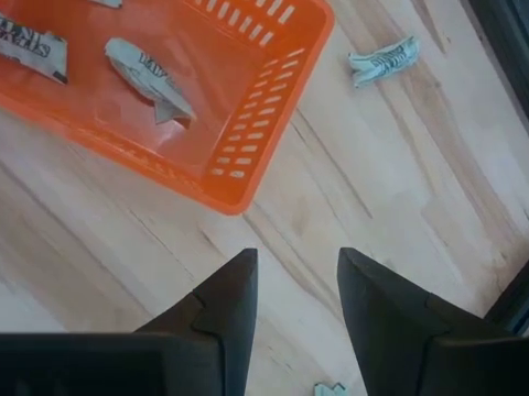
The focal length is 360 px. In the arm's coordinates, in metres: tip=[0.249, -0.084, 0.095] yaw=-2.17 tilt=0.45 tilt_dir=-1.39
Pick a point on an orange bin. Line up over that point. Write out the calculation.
Orange bin: pixel (235, 47)
Spot straight below the gripper: (221, 221)
Error right in the picture ≈ 0.007 m
Error up in the picture ≈ 0.104 m
Picture right, in the arm's axes = (cos(yaw), sin(yaw)) = (cos(-2.17), sin(-2.17)) = (-0.564, -0.826)
Picture up, in the arm's axes = (-sin(yaw), cos(yaw)) = (0.826, -0.564)
Move = error right × picture right + error up × picture up = 0.007 × (-0.564, -0.826) + 0.104 × (0.826, -0.564) = (0.082, -0.064) m
New position = tip + move = (0.249, -0.084) + (0.082, -0.064) = (0.331, -0.148) m
Length of the move = √(0.082² + (-0.064)²) = 0.104 m
Already lined up (within 0.02 m)? 0.104 ≥ 0.02, so no
